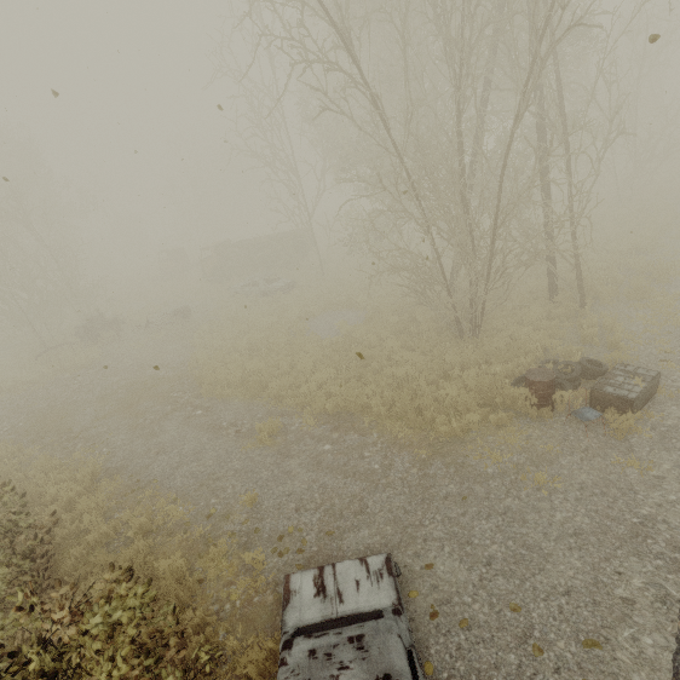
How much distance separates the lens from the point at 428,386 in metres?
10.1

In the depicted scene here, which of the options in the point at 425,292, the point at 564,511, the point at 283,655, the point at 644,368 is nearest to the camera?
the point at 283,655

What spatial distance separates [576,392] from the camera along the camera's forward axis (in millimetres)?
8698

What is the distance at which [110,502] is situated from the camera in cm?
874

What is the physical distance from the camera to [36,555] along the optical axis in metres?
6.76

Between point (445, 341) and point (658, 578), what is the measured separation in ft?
27.0

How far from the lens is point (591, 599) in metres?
5.01

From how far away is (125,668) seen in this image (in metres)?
3.58

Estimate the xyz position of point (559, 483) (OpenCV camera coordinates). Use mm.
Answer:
(3812, 2512, 6765)

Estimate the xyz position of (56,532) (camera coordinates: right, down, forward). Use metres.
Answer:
(-6.03, 4.11, 7.88)

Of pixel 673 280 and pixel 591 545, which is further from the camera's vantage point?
pixel 673 280

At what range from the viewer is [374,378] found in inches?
426

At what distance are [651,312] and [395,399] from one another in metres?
8.23

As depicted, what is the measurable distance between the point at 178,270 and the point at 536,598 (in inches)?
1377

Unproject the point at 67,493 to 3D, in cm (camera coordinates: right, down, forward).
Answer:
(-654, 367, 893)

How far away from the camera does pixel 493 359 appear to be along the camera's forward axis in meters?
10.6

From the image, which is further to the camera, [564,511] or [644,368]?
[644,368]

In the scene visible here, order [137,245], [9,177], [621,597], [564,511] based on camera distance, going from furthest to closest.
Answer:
[137,245], [9,177], [564,511], [621,597]

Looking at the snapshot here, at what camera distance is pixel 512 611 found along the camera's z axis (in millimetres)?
5044

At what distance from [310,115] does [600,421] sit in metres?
20.4

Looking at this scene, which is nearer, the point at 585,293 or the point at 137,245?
the point at 585,293

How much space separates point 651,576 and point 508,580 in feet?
5.80

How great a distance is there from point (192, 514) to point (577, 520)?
717 centimetres
